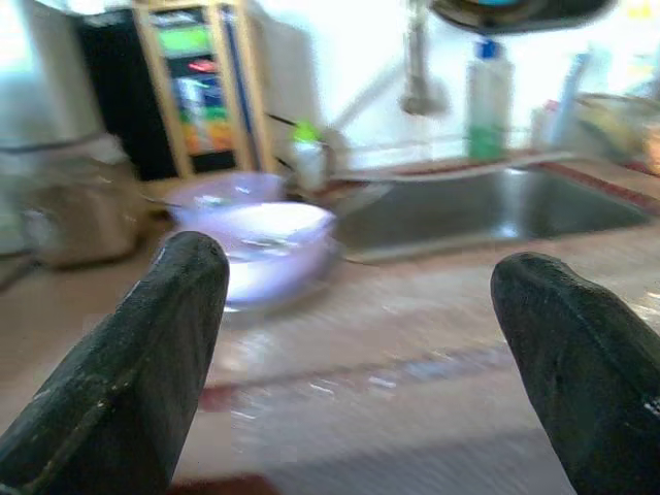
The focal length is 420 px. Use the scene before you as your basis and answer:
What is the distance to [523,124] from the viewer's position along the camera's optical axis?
2.648ft

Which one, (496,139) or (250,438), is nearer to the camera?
(250,438)

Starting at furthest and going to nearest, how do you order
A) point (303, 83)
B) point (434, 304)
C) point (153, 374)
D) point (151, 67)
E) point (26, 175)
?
point (303, 83)
point (151, 67)
point (26, 175)
point (434, 304)
point (153, 374)

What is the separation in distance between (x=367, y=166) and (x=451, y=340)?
1.817 ft

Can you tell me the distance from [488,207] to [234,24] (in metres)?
0.514

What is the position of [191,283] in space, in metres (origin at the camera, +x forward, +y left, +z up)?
(0.081, 0.028, -0.007)

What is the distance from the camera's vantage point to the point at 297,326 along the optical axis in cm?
34.3

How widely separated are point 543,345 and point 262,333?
283mm

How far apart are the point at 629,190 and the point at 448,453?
448 millimetres

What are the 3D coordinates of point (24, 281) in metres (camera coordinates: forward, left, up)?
(0.506, 0.377, -0.042)

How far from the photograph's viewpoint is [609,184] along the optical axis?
585 mm

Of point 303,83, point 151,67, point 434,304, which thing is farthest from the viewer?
point 303,83

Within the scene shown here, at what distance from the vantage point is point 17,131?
444mm

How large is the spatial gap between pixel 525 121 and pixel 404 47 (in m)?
0.280

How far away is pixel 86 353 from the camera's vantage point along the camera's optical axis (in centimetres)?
6.1

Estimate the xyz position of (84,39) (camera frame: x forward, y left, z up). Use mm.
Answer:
(543, 327, 272)

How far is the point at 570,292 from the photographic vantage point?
7.6 cm

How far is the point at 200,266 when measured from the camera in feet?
0.285

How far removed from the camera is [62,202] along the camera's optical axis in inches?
18.72

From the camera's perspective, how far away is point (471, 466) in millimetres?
345

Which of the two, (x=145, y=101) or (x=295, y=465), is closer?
(x=295, y=465)

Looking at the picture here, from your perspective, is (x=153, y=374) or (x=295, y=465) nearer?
(x=153, y=374)

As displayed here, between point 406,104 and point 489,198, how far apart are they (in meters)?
0.229
